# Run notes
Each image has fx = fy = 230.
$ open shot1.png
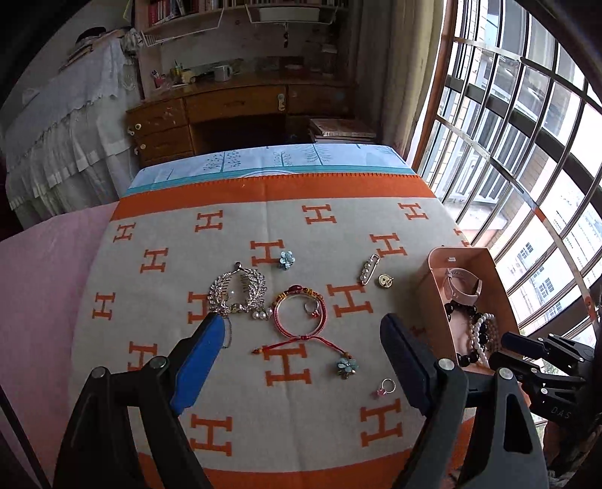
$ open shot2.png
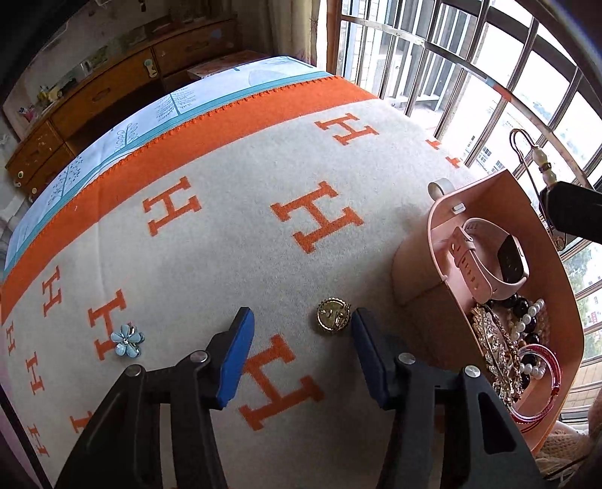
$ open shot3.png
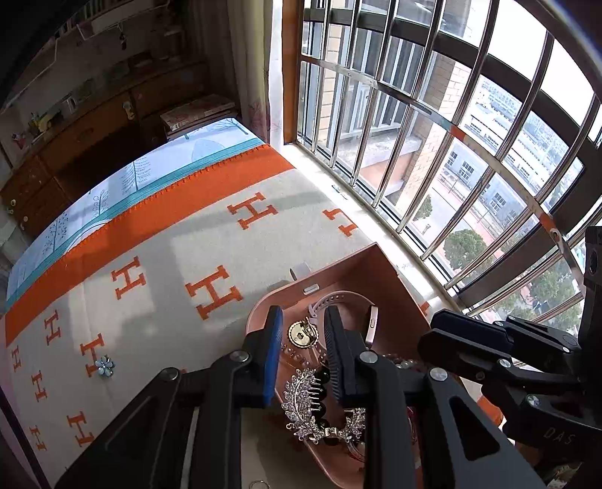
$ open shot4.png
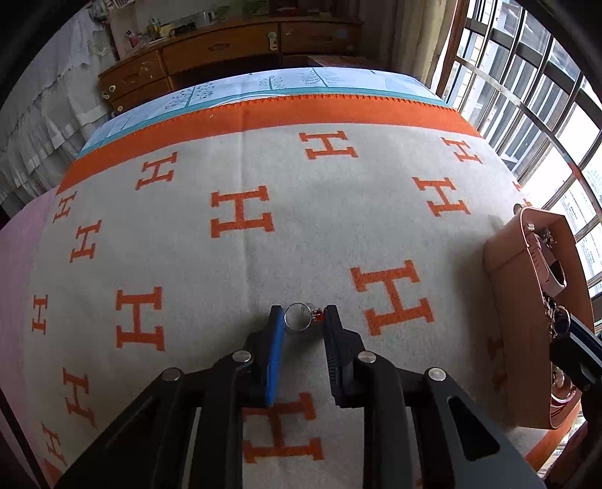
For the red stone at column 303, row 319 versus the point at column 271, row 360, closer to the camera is the point at column 271, row 360.
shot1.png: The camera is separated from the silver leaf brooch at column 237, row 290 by 272 mm.
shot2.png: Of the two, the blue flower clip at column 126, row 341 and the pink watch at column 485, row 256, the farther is the pink watch.
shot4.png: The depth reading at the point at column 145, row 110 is 273 mm.
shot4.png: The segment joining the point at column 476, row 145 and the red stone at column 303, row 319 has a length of 316 mm.
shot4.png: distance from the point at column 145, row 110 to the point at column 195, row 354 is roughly 400 mm
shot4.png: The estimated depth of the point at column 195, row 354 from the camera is 120 mm.
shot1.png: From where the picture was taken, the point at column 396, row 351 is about 86 mm away.
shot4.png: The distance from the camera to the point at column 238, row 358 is 78 mm.
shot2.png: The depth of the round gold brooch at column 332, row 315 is 125 mm.
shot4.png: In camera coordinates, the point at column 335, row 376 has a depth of 75 mm.
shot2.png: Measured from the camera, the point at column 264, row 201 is 159 mm away.
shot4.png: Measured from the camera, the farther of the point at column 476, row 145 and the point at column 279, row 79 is the point at column 279, row 79.
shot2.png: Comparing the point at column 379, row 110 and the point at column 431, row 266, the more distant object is the point at column 379, row 110.
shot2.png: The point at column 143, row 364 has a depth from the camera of 112 mm.
